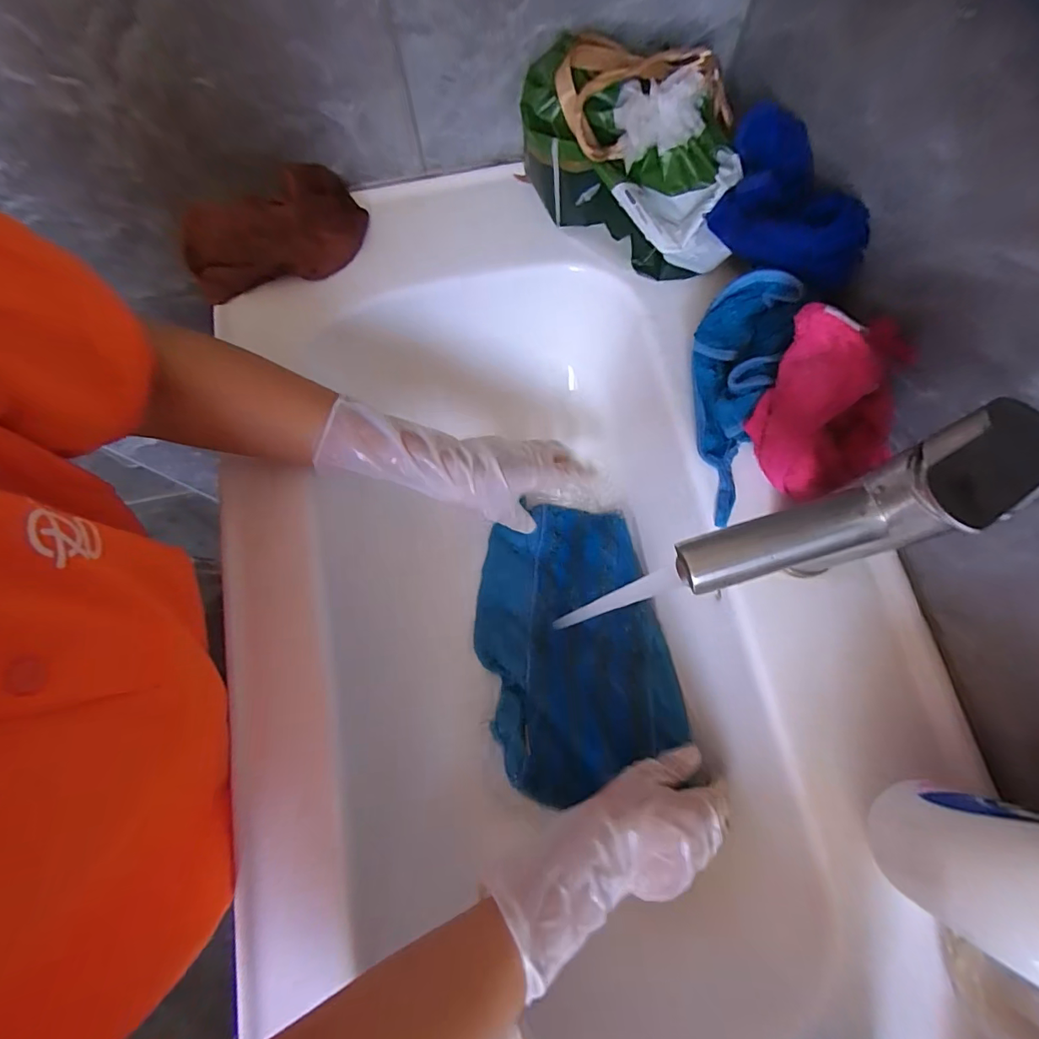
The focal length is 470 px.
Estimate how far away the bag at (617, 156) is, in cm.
37.7
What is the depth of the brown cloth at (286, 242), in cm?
41.9
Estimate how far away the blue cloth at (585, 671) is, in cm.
45.6
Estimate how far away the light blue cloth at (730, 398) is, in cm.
35.5
